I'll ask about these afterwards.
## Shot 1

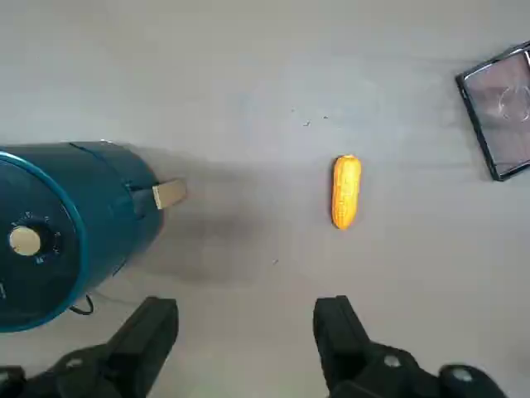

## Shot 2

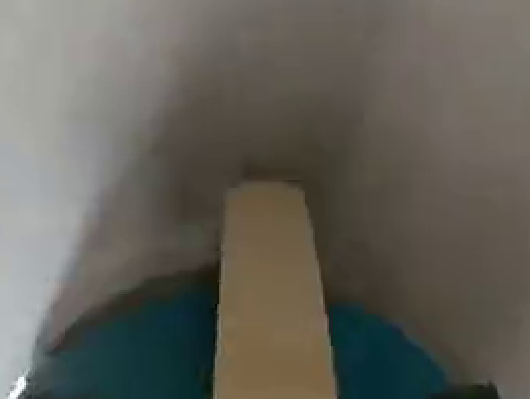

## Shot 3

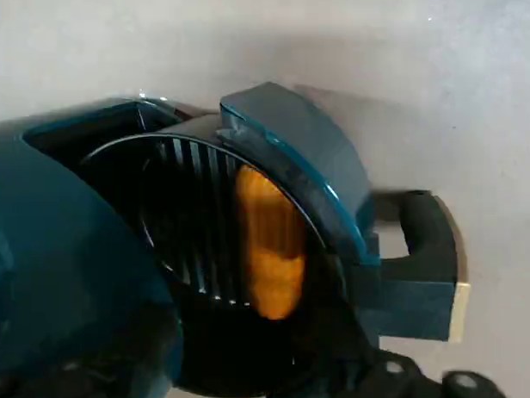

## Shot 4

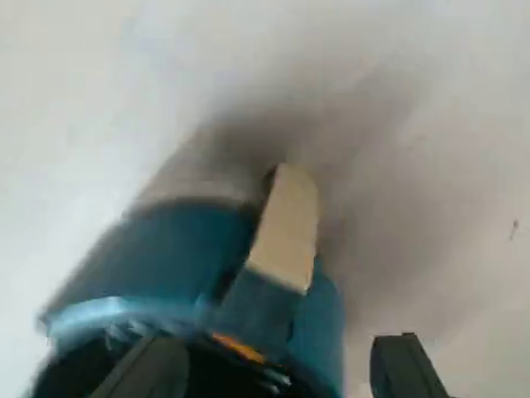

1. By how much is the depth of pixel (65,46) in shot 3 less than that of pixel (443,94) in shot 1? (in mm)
274 millimetres
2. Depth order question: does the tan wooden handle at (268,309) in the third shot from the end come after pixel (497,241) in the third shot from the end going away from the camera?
nope
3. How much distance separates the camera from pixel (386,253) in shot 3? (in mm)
284 millimetres
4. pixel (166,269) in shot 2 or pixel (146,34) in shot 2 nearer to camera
pixel (146,34) in shot 2
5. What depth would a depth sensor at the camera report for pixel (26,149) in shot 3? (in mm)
168 millimetres
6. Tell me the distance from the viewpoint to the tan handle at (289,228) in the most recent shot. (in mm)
256 millimetres
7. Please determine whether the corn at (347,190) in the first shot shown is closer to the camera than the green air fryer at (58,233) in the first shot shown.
nope
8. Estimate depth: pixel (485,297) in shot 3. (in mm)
272 millimetres
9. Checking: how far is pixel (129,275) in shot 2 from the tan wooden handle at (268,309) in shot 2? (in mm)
123 millimetres
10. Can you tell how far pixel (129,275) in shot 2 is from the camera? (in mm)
343 millimetres
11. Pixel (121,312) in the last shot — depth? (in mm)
241 millimetres
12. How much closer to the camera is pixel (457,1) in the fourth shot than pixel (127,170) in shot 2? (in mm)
58 millimetres
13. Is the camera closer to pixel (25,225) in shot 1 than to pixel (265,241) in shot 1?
yep
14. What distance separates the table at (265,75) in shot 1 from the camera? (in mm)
563 millimetres
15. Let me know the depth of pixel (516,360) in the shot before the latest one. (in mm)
286 millimetres
